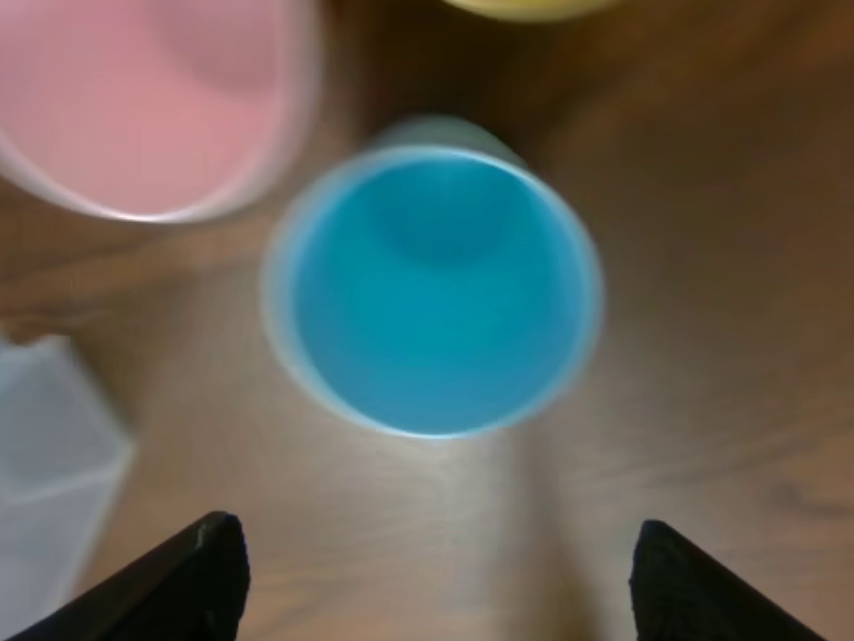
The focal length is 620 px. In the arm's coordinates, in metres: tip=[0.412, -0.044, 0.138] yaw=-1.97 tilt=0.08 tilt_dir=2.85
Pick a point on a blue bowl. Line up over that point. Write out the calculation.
Blue bowl: pixel (433, 275)
Where the gripper would land: (430, 253)
Error right in the picture ≈ 0.001 m
Error up in the picture ≈ -0.007 m
Picture right, in the arm's axes = (cos(yaw), sin(yaw)) = (cos(-1.97), sin(-1.97)) = (-0.389, -0.921)
Picture up, in the arm's axes = (-sin(yaw), cos(yaw)) = (0.921, -0.389)
Move = error right · picture right + error up · picture up = 0.001 · (-0.389, -0.921) + (-0.007) · (0.921, -0.389) = (-0.007, 0.002) m
Goal = tip + move = (0.412, -0.044) + (-0.007, 0.002) = (0.405, -0.042) m
Distance to move = √((-0.007)² + 0.002²) = 0.007 m
Lined up before the move (within 0.02 m)? 0.007 < 0.02, so yes
